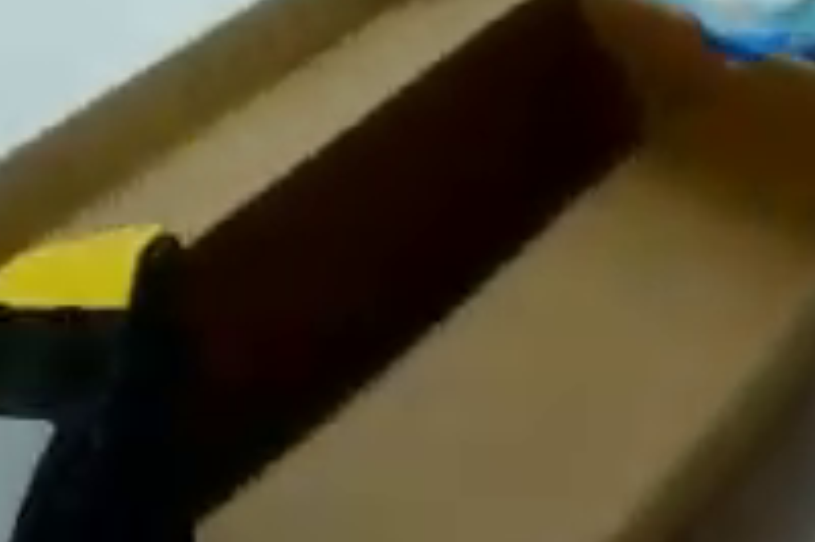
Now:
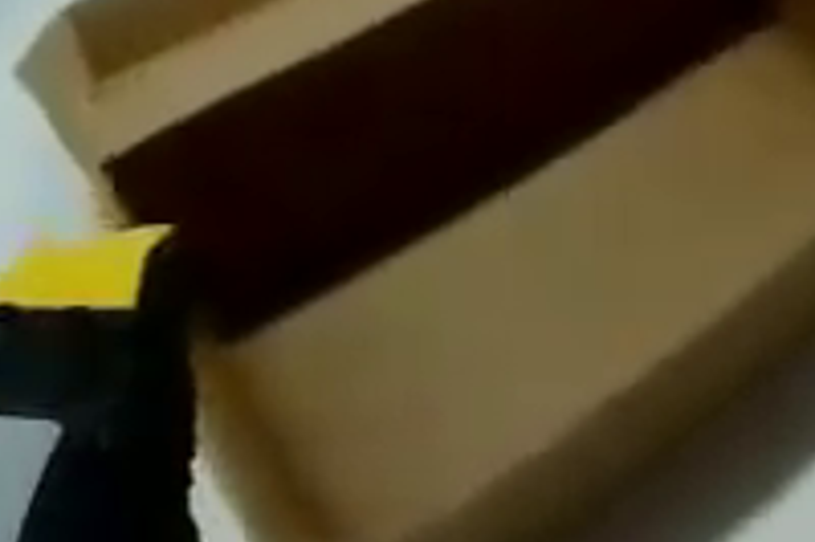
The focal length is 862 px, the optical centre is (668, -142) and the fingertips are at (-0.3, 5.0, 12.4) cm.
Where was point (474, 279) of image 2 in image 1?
[369, 481]
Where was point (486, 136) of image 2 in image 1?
[353, 322]
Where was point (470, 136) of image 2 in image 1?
[335, 325]
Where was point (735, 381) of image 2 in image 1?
out of view
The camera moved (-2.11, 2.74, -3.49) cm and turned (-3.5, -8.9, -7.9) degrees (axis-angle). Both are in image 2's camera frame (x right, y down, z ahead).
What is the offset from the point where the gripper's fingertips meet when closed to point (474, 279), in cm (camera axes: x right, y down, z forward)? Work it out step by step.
Same point in image 1: (369, 481)
Lens distortion: too large to triangulate
Estimated depth: about 28.6 cm
Right of the camera: about -7.1 cm
Down from the camera: about 15.5 cm
Offset = (right, down, depth) - fingertips = (-7.1, 15.5, 28.6) - (-0.3, 5.0, 12.4) = (-6.8, 10.5, 16.2) cm
Between the fingers? no
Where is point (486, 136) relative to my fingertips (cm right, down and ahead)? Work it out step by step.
Same point in image 1: (353, 322)
Lens distortion: too large to triangulate
Estimated depth: about 32.7 cm
Right of the camera: about -7.2 cm
Down from the camera: about 11.1 cm
Offset = (right, down, depth) - fingertips = (-7.2, 11.1, 32.7) - (-0.3, 5.0, 12.4) = (-6.9, 6.1, 20.3) cm
Between the fingers? no
